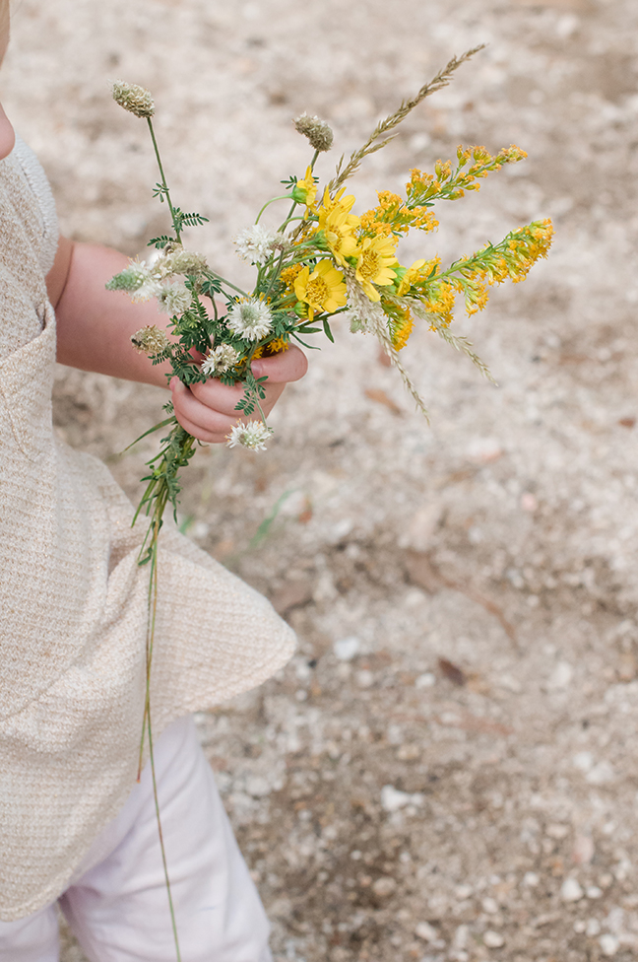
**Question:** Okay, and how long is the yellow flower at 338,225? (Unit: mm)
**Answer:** Around 43mm, longest side.

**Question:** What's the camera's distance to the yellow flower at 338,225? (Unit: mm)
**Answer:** 660mm, roughly.

